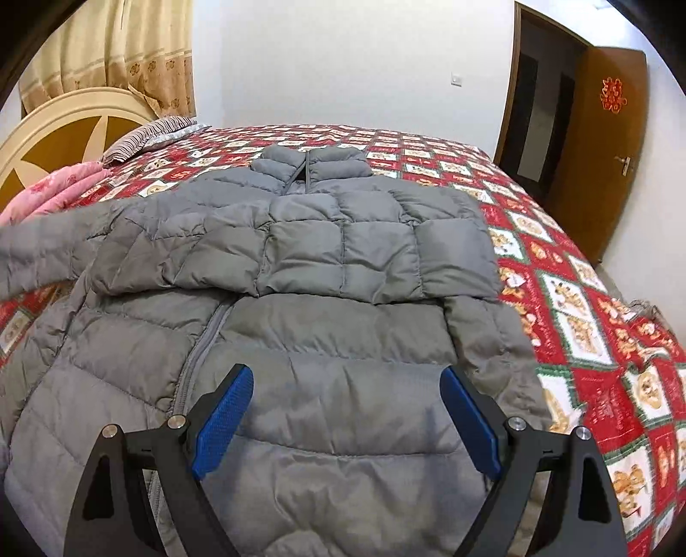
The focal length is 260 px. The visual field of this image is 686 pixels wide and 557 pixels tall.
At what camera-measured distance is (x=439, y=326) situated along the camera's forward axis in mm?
169

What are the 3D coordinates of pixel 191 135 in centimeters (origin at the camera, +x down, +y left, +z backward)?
(-90.0, 86.3, -108.8)

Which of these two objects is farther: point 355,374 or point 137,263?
point 137,263

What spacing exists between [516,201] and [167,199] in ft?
2.071

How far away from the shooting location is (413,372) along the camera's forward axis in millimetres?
147

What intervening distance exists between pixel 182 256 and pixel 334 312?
150 mm

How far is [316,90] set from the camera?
1.640 metres

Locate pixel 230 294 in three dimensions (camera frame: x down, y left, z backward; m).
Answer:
(-0.001, 0.088, -0.188)

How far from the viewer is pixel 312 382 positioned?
13.9 centimetres

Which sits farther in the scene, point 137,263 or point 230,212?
point 230,212

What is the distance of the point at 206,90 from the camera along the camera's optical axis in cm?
147.9

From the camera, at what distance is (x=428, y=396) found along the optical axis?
5.37 inches

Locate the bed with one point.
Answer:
(579, 307)

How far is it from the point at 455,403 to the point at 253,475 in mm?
99

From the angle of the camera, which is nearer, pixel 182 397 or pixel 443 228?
pixel 182 397

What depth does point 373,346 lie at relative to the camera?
15.8cm

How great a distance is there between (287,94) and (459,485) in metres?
2.438

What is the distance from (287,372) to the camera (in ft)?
0.466
